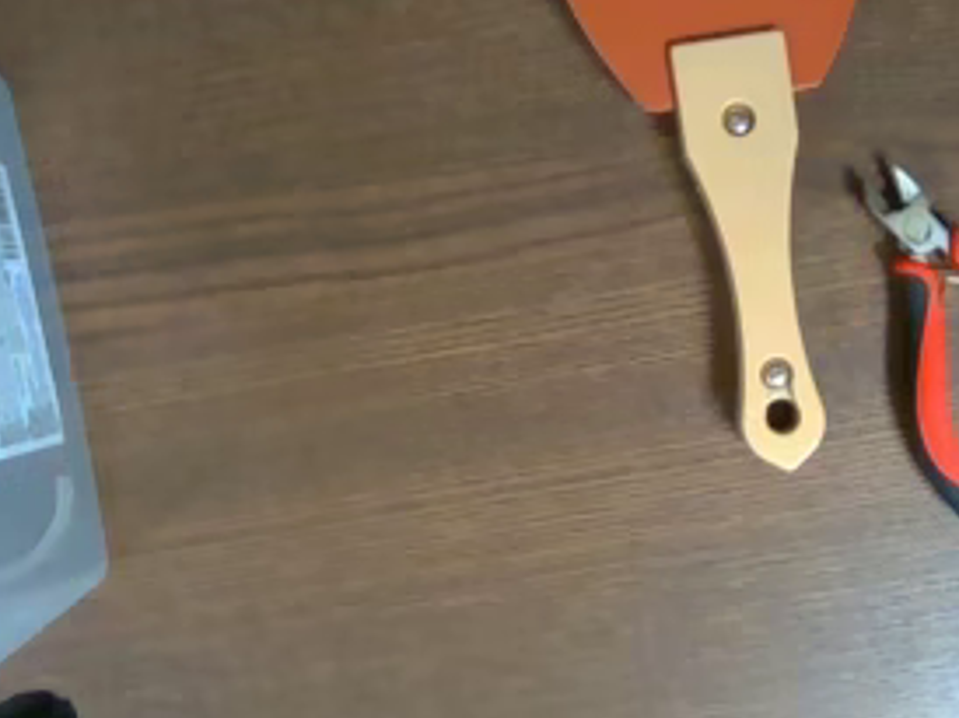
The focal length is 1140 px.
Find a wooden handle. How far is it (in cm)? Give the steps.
Position in the image: (736, 78)
Endpoints: (726, 40), (790, 470)
Apparent span = √((790 − 726)² + (470 − 40)²) = 435 px
Real span ≈ 12.9 cm
Distance from the camera = focal length × real span / apparent span = 1140 × 12.9 / 435 = 33.8 cm
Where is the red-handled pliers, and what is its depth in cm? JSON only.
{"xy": [946, 253], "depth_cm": 34.6}
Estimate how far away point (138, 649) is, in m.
0.35
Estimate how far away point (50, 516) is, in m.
0.31
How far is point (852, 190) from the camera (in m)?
0.35
